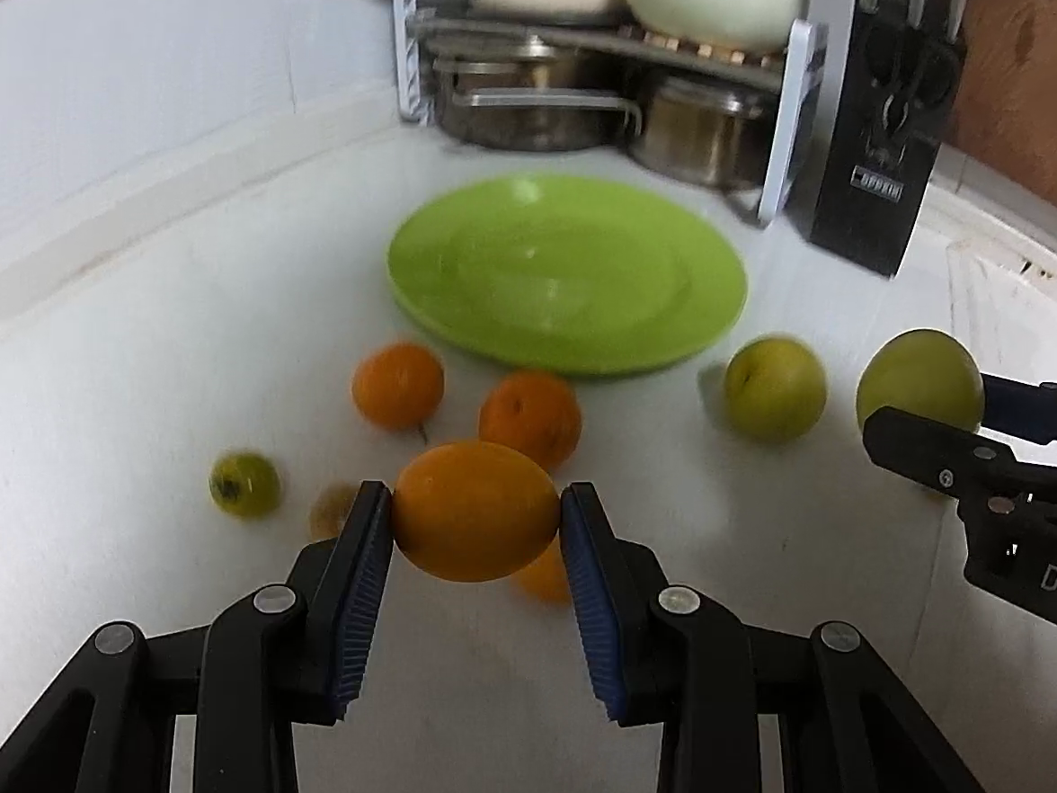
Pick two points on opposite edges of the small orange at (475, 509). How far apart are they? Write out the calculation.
Real size ≈ 3.1 cm
Endpoints: (475, 441), (475, 581)
Apparent size = 581 - 441 = 140 px
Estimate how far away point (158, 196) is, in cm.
40.3
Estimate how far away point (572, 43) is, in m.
0.408
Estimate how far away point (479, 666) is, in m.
0.166
